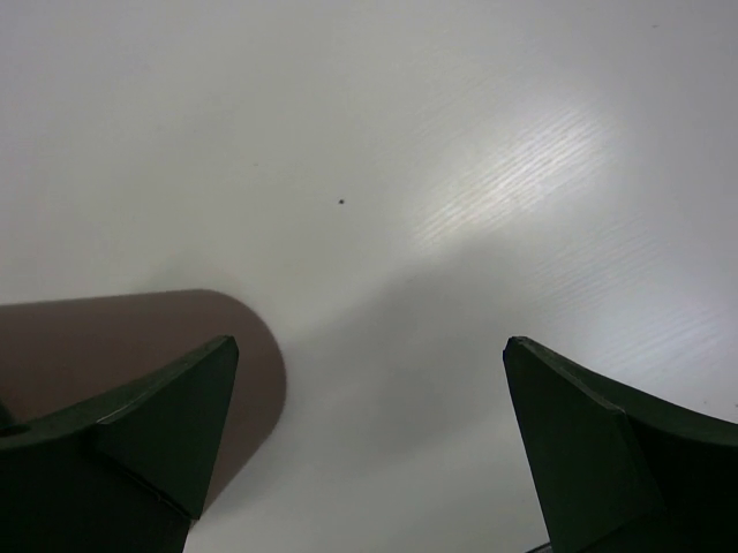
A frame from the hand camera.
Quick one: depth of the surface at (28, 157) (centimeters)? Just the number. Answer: 42.0
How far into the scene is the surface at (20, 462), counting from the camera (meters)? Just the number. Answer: 0.060
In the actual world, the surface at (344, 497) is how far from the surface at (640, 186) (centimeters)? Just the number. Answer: 34.0
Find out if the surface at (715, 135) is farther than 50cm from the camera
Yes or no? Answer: No.
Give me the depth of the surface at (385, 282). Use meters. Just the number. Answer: 0.363
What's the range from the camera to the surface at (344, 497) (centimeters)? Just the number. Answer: 38.8
